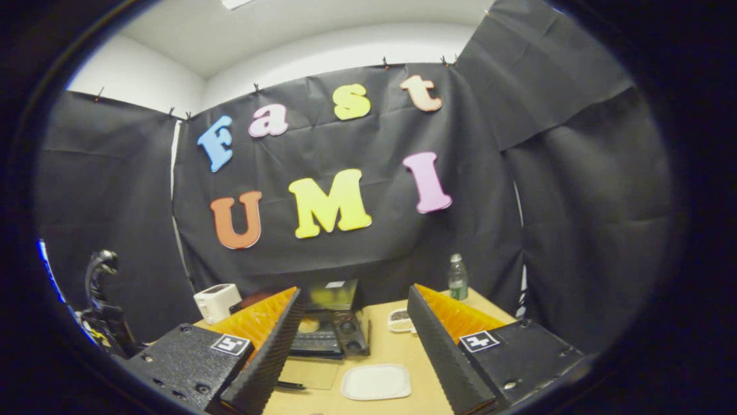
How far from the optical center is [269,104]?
3.334 ft

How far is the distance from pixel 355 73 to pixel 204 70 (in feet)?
6.237

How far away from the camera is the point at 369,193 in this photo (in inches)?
37.72

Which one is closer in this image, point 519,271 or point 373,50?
point 519,271

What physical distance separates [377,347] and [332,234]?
58.3cm

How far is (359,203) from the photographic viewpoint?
950 millimetres

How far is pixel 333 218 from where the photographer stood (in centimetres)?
94.1

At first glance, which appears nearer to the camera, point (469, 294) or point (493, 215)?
point (469, 294)

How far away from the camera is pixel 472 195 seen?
936 millimetres

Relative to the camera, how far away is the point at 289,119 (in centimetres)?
100.6

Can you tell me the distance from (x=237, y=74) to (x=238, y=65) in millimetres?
200

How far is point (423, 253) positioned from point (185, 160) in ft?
4.918

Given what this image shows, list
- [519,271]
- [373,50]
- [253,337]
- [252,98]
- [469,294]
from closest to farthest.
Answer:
[253,337] → [469,294] → [519,271] → [252,98] → [373,50]

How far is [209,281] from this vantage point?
89.4cm

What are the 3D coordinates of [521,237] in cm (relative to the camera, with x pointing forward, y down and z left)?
(84.7, 16.5, -75.6)

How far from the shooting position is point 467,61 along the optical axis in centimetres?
90.2

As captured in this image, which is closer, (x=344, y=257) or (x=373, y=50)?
(x=344, y=257)

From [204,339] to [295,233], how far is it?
0.913 metres

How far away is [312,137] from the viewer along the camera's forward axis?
99.6cm

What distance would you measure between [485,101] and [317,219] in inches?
44.63

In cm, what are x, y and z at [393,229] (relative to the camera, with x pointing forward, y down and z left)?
(91.7, 10.9, -10.7)

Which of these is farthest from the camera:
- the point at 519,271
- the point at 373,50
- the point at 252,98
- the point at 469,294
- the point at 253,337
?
the point at 373,50

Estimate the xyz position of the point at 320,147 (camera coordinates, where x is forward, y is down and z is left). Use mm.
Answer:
(990, -334, 231)
